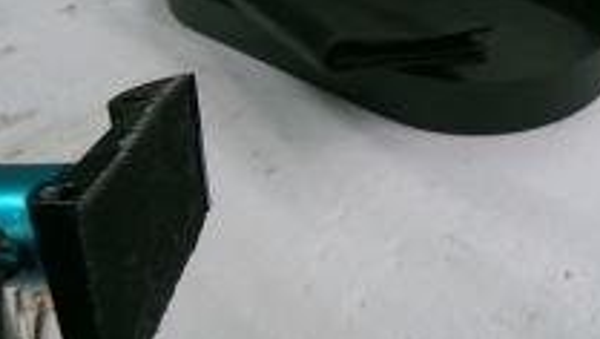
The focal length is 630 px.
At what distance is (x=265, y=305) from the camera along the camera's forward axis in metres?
0.226

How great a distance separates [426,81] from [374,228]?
6.7 cm

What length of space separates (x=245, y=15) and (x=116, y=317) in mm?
258

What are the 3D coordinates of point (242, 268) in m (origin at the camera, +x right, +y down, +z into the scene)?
(-0.021, 0.037, 0.240)

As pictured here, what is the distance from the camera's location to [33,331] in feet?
0.756

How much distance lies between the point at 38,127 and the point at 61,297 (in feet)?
0.885

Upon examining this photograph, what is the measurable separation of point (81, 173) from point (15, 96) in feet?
0.980

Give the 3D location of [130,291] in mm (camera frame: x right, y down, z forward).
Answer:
(-22, 16, 85)

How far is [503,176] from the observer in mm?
253

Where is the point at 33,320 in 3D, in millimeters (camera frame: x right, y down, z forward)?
(-93, 53, 234)

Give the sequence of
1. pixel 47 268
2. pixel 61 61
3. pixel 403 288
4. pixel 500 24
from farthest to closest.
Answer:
pixel 61 61 → pixel 500 24 → pixel 403 288 → pixel 47 268

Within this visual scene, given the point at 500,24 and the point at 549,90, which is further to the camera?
the point at 500,24

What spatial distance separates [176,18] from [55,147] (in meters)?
0.118

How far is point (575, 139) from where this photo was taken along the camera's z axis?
0.262 meters

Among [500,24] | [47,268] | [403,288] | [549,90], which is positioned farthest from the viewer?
[500,24]

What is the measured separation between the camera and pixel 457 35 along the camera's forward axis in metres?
0.275

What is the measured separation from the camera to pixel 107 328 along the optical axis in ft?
0.265

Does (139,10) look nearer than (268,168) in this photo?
No

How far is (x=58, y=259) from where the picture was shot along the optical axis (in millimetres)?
77

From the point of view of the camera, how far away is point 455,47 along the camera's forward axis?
0.281 m

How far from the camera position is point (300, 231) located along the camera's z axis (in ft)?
0.816

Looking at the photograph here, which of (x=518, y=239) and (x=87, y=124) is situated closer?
(x=518, y=239)
